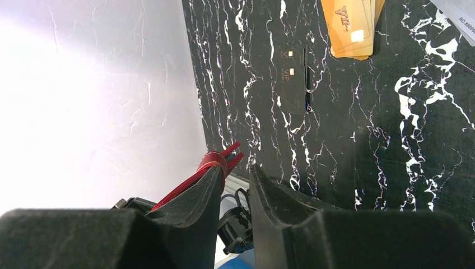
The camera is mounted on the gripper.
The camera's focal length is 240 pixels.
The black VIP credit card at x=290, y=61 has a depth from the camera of 42.1cm.
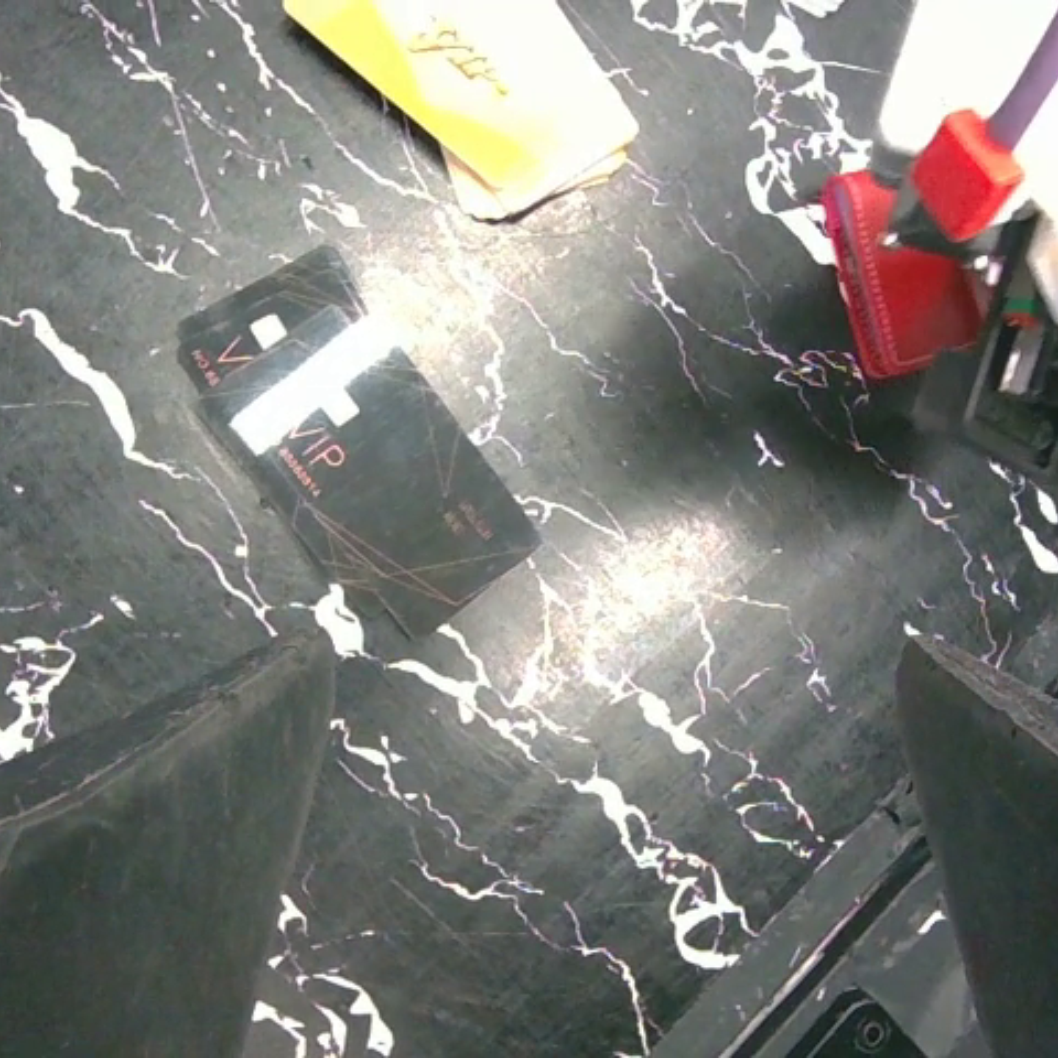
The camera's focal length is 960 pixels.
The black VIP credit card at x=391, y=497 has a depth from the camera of 30.3cm.
